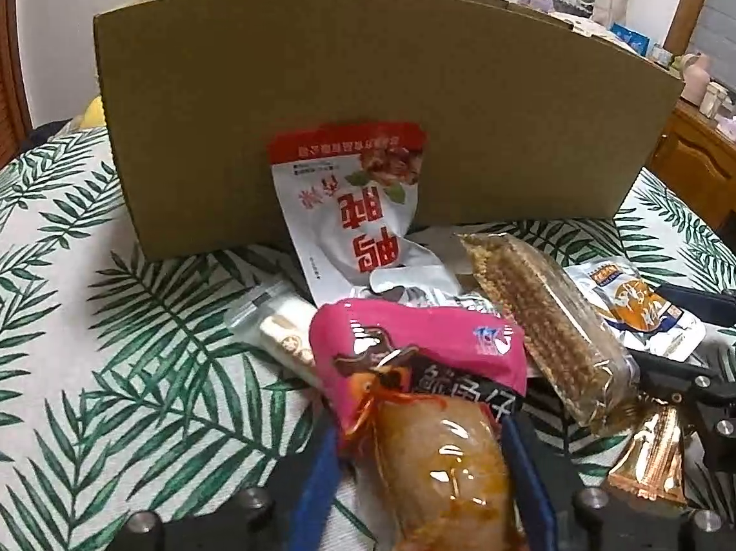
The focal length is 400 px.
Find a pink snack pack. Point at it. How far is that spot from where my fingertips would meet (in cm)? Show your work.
Where the fingertips would meet: at (425, 423), depth ≈ 13.1 cm
Pink snack pack: at (356, 336), depth ≈ 11.9 cm
Ahead = object depth - fingertip depth = 11.9 - 13.1 = -1.2 cm
Right of the fingertips ≈ -2.1 cm
Down from the fingertips ≈ -3.0 cm
Total distance = √(ahead² + right² + down²) = √((-1.2)² + (-2.1)² + (-3.0)²) = 3.9 cm
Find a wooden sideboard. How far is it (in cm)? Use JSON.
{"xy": [714, 176], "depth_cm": 102.0}
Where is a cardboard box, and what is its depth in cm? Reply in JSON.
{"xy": [542, 120], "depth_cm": 17.8}
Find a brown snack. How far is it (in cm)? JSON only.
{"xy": [592, 374], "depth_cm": 13.1}
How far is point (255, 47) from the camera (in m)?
0.105
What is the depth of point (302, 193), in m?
0.153
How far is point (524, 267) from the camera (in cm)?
15.3
